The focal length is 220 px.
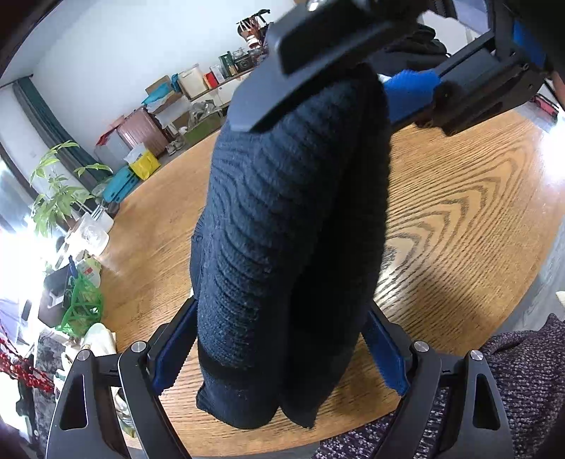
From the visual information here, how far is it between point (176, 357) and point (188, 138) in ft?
6.653

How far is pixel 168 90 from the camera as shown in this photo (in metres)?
1.469

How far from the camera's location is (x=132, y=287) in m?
0.297

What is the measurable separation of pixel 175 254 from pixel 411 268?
0.306 m

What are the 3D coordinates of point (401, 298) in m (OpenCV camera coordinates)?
(0.103, 0.049, 0.157)

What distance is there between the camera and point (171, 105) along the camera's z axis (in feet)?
5.088

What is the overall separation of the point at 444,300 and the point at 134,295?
0.400m

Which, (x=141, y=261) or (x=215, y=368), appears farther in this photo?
(x=141, y=261)

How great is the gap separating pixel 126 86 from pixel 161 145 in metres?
0.903

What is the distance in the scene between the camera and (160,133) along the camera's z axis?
1.832 metres

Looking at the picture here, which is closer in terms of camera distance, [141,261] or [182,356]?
[182,356]

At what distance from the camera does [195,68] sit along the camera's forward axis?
4.841 feet

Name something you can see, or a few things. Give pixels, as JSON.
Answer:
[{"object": "knit garment", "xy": [283, 246]}]

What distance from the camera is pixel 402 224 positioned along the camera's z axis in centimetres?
19.3

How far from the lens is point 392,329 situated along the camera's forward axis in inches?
3.13

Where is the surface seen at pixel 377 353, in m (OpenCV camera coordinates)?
(0.044, 0.051, 0.080)

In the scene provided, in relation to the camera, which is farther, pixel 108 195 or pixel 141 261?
pixel 108 195

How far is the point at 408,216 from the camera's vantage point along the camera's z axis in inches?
7.65
